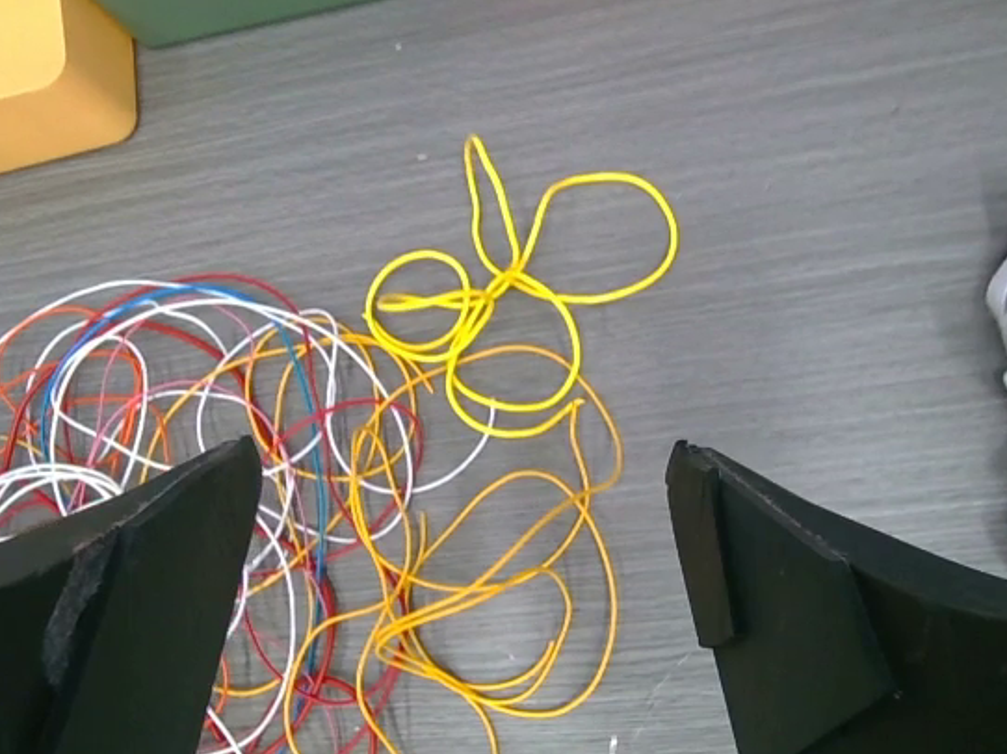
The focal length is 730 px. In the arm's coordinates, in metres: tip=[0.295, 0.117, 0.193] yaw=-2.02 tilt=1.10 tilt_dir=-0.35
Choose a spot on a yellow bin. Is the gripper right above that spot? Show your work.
Yellow bin: pixel (6, 71)
Spot straight below the gripper: (551, 504)
Offset right in the image ≈ -0.303 m
Offset up in the image ≈ 0.241 m
Image right, in the arm's axes = (cos(yaw), sin(yaw)) = (cos(-2.02), sin(-2.02)) = (-0.434, -0.901)
Image up, in the arm's axes = (-sin(yaw), cos(yaw)) = (0.901, -0.434)
Move = offset right * image right + offset up * image up = -0.303 * (-0.434, -0.901) + 0.241 * (0.901, -0.434) = (0.349, 0.168) m
New position = tip + move = (0.295, 0.117) + (0.349, 0.168) = (0.644, 0.285) m
Length of the move = sqrt(0.349^2 + 0.168^2) = 0.387 m
Lined up (within 0.02 m)? 0.387 >= 0.02, so no
